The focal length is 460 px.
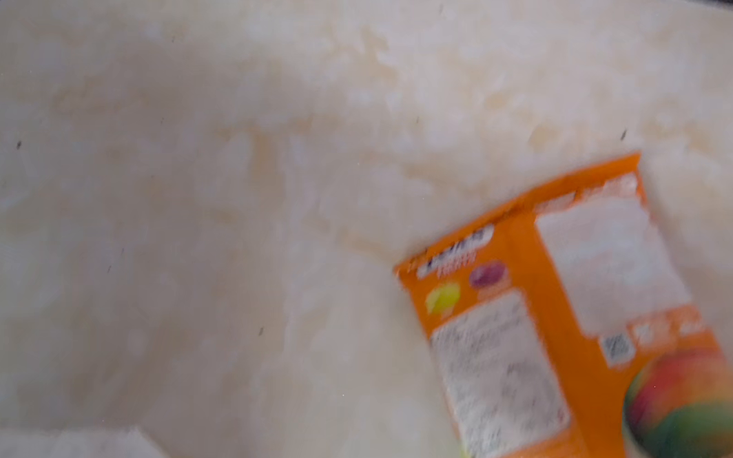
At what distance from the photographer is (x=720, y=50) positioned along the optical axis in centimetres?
24.7

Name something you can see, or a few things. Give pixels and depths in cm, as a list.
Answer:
- orange snack packet (577,354): 17.5 cm

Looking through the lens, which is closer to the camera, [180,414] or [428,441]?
[428,441]

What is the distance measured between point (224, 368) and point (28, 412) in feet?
0.39

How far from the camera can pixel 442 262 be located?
0.23 m

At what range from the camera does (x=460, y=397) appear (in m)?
0.19

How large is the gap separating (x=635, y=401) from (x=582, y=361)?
0.03 meters

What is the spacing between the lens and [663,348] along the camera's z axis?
0.17 m

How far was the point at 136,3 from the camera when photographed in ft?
1.41

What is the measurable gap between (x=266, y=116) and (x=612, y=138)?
0.726 feet

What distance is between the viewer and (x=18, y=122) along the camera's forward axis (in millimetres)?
412

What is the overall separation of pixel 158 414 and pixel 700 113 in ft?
1.11

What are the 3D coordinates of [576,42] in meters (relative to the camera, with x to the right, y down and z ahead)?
(0.132, -0.109, 0.282)

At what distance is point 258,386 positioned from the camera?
10.23 inches

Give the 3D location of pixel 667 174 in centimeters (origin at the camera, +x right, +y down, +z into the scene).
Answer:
(16.3, -2.9, 22.8)

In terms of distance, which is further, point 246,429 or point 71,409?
point 71,409

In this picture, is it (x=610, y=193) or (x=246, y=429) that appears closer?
(x=610, y=193)

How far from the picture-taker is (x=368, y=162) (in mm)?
296
